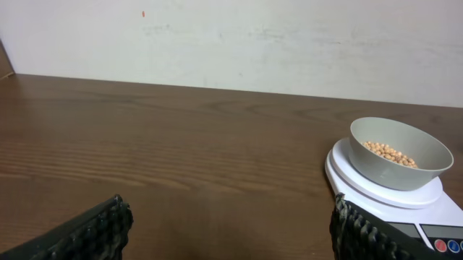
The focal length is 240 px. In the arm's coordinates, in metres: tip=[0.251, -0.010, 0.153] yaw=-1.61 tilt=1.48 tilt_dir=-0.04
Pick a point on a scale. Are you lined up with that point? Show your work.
Scale: pixel (420, 210)
Going straight down, the gripper lands: below the picture
Gap right in the picture ~ 0.241 m
Gap up in the picture ~ 0.130 m
Picture right, in the arm's axes = (cos(yaw), sin(yaw)) = (cos(-1.61), sin(-1.61)) = (-0.039, -0.999)
Picture up, in the arm's axes = (-sin(yaw), cos(yaw)) = (0.999, -0.039)
Move = gap right * picture right + gap up * picture up = 0.241 * (-0.039, -0.999) + 0.130 * (0.999, -0.039) = (0.120, -0.246) m
New position = tip + move = (0.251, -0.010) + (0.120, -0.246) = (0.371, -0.256) m
Length of the move = sqrt(0.120**2 + (-0.246)**2) = 0.274 m
Lined up (within 0.02 m)? 0.274 >= 0.02, so no
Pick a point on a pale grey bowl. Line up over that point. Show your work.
Pale grey bowl: pixel (373, 129)
Going straight down, the gripper lands: below the picture
Gap right in the picture ~ 0.222 m
Gap up in the picture ~ 0.242 m
Picture right, in the arm's axes = (cos(yaw), sin(yaw)) = (cos(-1.61), sin(-1.61)) = (-0.039, -0.999)
Picture up, in the arm's axes = (-sin(yaw), cos(yaw)) = (0.999, -0.039)
Move = gap right * picture right + gap up * picture up = 0.222 * (-0.039, -0.999) + 0.242 * (0.999, -0.039) = (0.233, -0.231) m
New position = tip + move = (0.251, -0.010) + (0.233, -0.231) = (0.484, -0.241) m
Length of the move = sqrt(0.233**2 + (-0.231)**2) = 0.328 m
Lined up before moving (within 0.02 m)? 0.328 >= 0.02, so no
